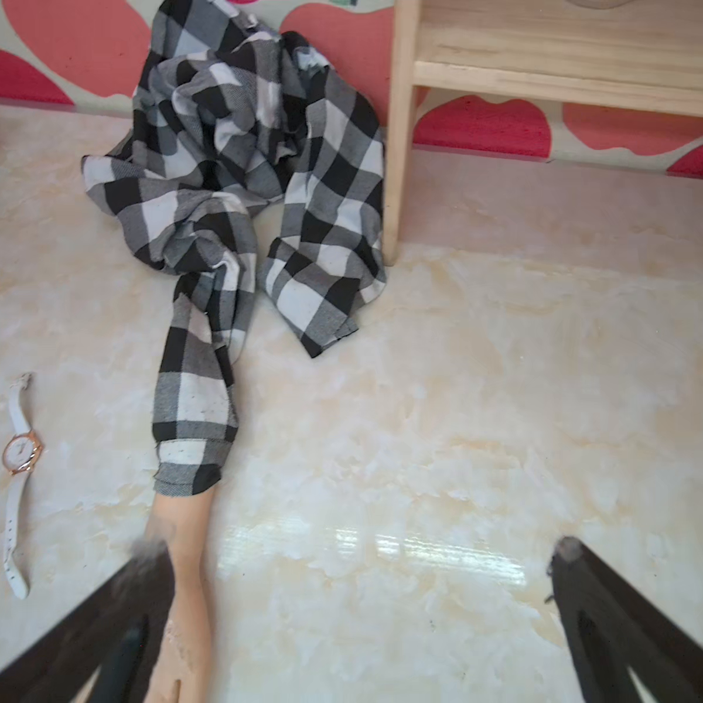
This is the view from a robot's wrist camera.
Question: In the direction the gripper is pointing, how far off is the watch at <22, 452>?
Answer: 0.220 m

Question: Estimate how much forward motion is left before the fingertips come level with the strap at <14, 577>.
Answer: 0.147 m

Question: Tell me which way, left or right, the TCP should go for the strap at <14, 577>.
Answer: left

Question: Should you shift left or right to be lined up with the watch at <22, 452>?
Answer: left

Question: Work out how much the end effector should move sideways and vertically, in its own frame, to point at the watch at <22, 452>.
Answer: 0.309 m to the left, then 0.157 m down

